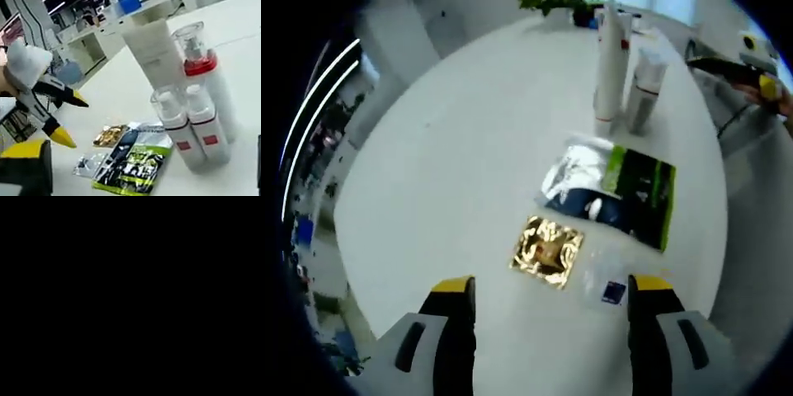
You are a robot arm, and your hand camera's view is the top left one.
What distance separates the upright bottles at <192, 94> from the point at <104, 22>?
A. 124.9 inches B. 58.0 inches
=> A
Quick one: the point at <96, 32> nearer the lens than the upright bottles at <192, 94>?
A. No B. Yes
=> A
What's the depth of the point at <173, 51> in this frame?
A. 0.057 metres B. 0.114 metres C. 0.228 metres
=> C
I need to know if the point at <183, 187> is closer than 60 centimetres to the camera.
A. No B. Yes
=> B
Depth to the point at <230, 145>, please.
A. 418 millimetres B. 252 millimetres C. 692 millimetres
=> B
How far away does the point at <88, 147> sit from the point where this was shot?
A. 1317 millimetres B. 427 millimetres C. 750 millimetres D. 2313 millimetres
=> B
